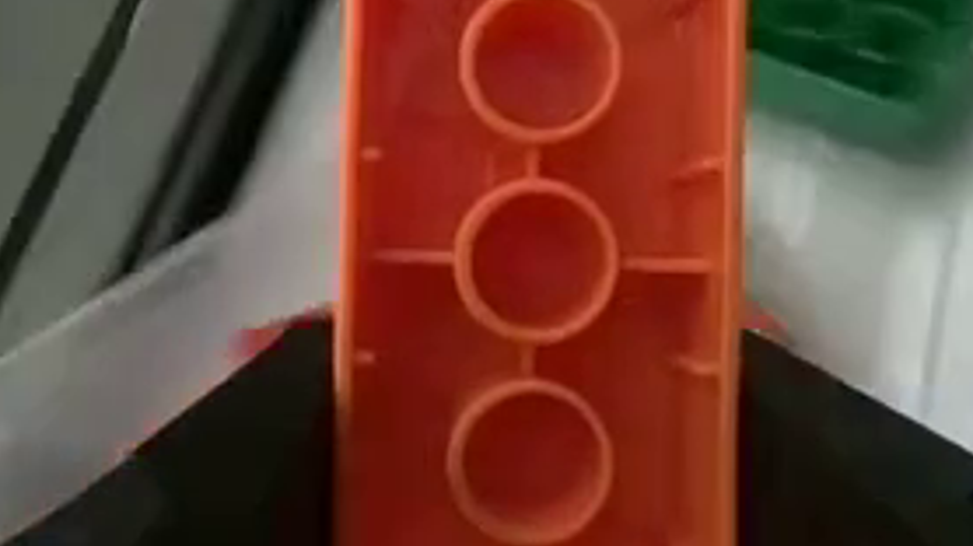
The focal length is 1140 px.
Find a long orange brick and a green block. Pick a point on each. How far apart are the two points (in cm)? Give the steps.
Long orange brick: at (540, 267), depth ≈ 9.1 cm
Green block: at (866, 26), depth ≈ 23.3 cm
Difference across the image ≈ 9.7 cm
Depth difference = 23.3 - 9.1 = 14.2 cm
Straight-line distance = √(difference across the image² + depth difference²) = √(9.7² + 14.2²) = 17.2 cm
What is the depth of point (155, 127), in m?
1.798
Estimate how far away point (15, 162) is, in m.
1.942
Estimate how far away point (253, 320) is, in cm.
25.9
